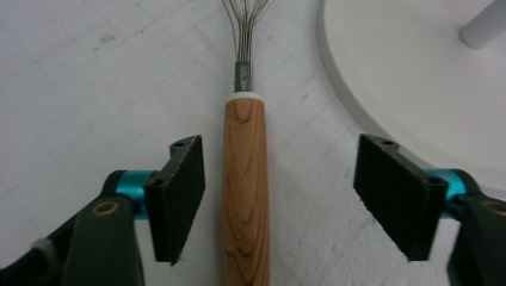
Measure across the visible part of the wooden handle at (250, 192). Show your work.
Physical size ~ 2.1 cm
Edge pixels: (222, 192), (267, 192)
Size in pixels = 267 - 222 = 45 px
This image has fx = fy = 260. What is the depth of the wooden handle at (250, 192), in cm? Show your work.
Depth = focal length * physical size / size in pixels = 260 * 2.1 / 45 = 12.1 cm
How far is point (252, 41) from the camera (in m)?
0.169
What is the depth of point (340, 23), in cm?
16.7
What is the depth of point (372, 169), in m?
0.091
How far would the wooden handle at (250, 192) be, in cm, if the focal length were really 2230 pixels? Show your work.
Depth = focal length * physical size / size in pixels = 2230 * 2.1 / 45 = 104.1 cm
